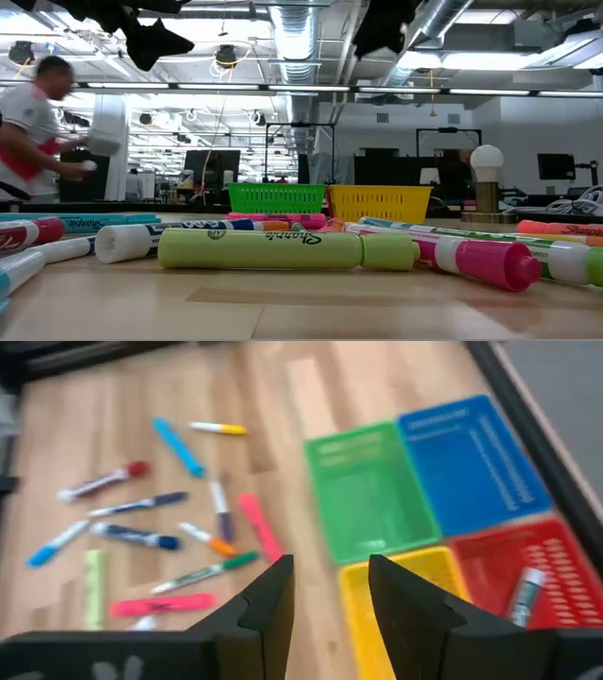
Query: Left or right: where is the red tray at pixel [528, 558] relative to the jaws?
Result: Right.
Query: How far from the camera would you say the red tray at pixel [528, 558] is?
Result: 34.0 cm.
